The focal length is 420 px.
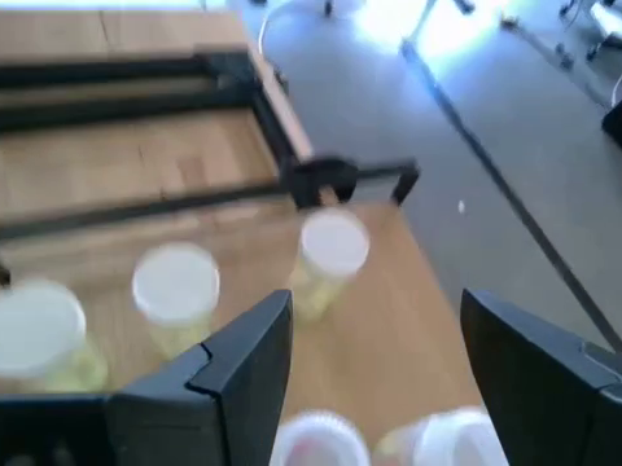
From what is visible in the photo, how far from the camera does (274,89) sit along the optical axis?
1.584 feet

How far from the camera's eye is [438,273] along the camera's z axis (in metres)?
1.484

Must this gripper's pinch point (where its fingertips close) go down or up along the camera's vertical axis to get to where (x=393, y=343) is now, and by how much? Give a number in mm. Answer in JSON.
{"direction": "down", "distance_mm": 37}

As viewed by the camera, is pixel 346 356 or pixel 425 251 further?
pixel 425 251

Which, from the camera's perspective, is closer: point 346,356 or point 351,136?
point 346,356

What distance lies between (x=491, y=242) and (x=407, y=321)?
155.3 centimetres

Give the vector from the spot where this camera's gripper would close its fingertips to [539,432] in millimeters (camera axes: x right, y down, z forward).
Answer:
(20, 16, -38)

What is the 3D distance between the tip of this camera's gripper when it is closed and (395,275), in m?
0.124

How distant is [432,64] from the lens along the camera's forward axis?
219.1 centimetres

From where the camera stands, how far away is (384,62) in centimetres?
209.5

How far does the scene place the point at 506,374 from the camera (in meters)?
0.080

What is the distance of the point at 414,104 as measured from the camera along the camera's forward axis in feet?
6.476

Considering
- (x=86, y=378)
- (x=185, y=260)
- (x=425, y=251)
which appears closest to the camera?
(x=185, y=260)

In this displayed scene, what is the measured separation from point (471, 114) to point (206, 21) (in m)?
1.797

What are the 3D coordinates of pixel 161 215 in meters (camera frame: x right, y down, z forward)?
(-0.065, -0.008, 0.189)

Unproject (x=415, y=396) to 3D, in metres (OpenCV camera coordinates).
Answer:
(0.050, 0.078, 0.196)

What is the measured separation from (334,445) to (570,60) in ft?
10.414

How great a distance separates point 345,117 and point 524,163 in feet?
2.918

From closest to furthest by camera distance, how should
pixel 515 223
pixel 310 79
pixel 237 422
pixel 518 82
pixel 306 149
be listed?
pixel 237 422 < pixel 306 149 < pixel 515 223 < pixel 310 79 < pixel 518 82

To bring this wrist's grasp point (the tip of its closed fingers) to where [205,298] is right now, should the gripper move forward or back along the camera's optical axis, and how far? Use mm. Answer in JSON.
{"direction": "forward", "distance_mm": 30}

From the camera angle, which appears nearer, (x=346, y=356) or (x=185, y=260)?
(x=185, y=260)

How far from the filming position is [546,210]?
1.782m

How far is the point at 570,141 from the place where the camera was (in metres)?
2.107

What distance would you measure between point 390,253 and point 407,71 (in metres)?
2.093

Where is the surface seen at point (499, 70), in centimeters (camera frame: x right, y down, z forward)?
(108.2, -93.3, 231.5)

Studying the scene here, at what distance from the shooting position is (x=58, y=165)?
0.387 m

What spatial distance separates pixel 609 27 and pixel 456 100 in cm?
152.2
